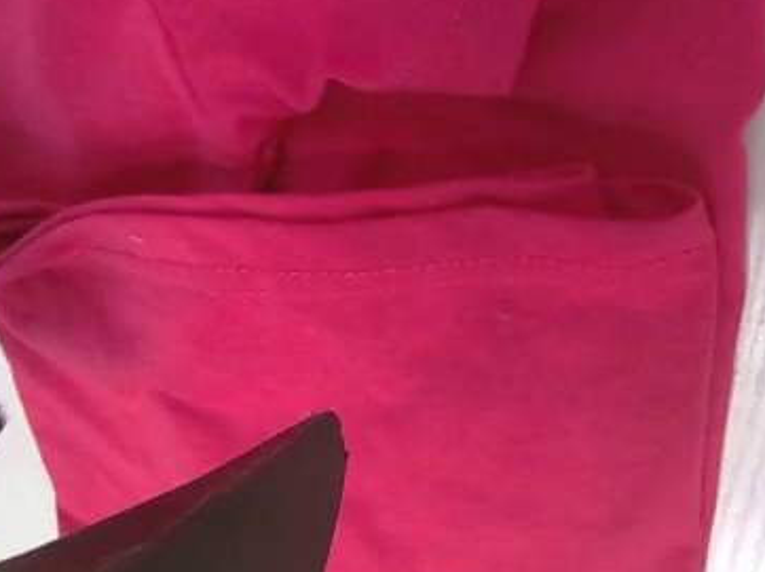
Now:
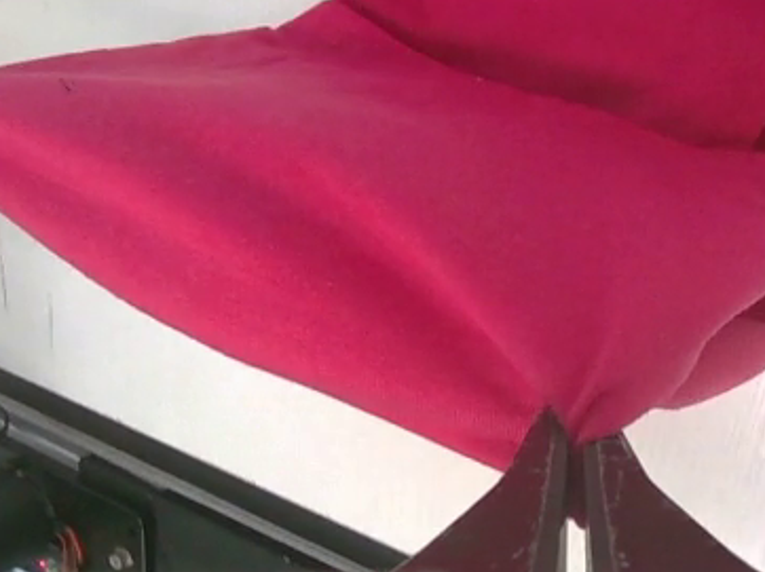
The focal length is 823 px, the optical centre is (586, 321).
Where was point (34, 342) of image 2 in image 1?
out of view
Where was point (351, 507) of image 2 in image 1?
out of view
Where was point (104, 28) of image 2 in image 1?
out of view
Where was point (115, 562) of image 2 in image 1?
out of view
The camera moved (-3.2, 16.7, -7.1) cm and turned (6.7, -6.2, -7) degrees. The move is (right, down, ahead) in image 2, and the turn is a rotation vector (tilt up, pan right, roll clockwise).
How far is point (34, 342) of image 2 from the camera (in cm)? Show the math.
In image 1: out of view, so can't triangulate
Depth by eye ≈ 48.8 cm
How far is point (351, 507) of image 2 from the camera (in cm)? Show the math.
In image 1: out of view, so can't triangulate
Depth by eye ≈ 43.4 cm
